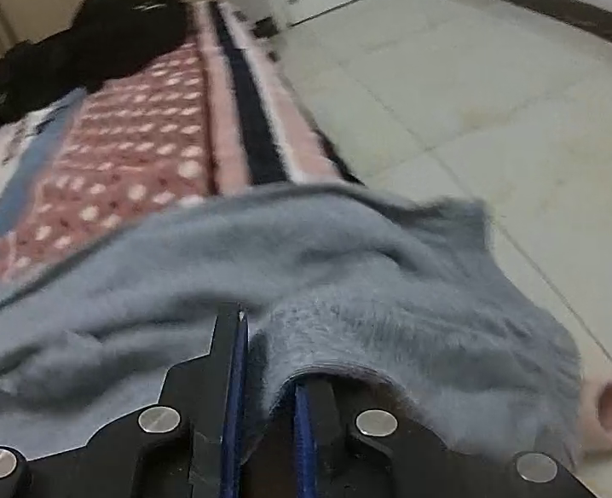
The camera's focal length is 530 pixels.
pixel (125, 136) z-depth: 65 centimeters.
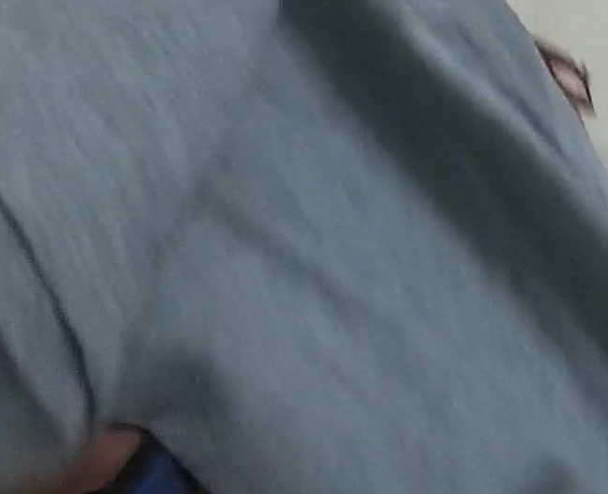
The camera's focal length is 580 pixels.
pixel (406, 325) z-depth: 13 centimeters.
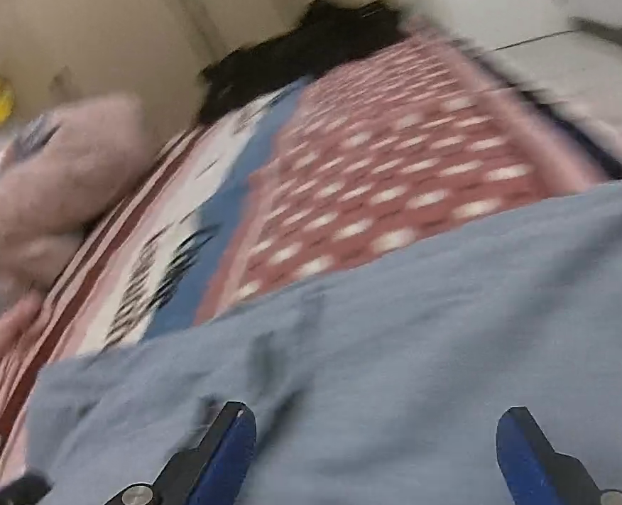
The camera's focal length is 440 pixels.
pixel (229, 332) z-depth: 28 centimeters.
